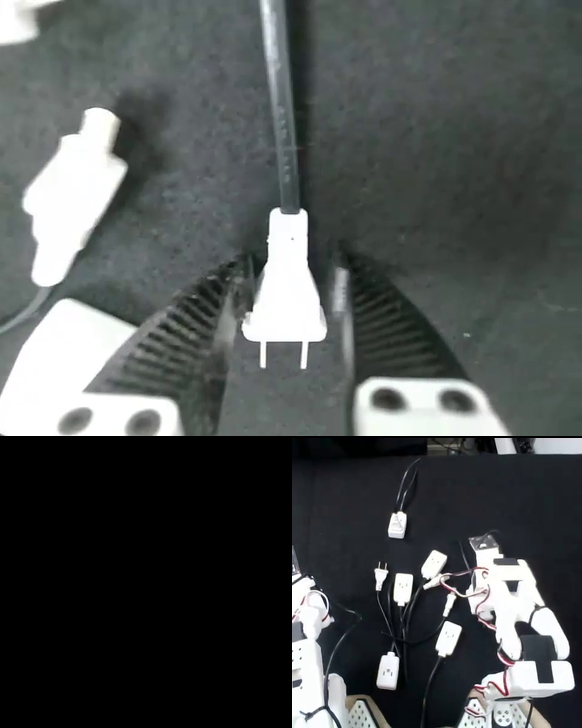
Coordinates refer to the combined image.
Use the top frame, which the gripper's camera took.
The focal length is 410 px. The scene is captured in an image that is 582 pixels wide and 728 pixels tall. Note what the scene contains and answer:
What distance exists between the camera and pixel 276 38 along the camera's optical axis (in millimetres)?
84

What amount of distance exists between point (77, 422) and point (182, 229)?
0.05 metres

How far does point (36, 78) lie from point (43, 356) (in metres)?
0.07

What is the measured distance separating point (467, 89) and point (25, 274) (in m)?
0.13

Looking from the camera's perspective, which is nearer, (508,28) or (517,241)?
(508,28)

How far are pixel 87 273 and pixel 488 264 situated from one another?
4.49 inches

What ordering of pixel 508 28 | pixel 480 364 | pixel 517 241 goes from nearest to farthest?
pixel 508 28 < pixel 517 241 < pixel 480 364

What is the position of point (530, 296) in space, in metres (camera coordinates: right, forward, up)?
(0.071, 0.120, -0.024)

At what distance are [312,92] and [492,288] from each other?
0.08 m

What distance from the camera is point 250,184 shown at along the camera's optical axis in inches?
4.11

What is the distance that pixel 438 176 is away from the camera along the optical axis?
0.10 metres

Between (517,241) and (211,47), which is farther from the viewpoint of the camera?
(517,241)

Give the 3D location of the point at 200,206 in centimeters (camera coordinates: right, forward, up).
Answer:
(-2.2, 10.8, 0.1)

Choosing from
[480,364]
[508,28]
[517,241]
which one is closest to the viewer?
[508,28]

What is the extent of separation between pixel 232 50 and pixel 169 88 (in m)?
0.02

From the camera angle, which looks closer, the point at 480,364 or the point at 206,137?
the point at 206,137

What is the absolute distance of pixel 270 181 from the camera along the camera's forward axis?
10.4 centimetres

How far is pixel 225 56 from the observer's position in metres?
0.09

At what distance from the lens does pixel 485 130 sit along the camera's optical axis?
96mm

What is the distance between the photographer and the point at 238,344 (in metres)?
0.13

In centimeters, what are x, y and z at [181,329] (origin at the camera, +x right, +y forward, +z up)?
(-2.4, 9.6, -2.7)

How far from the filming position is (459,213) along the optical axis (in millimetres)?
107

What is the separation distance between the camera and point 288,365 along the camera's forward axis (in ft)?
0.45
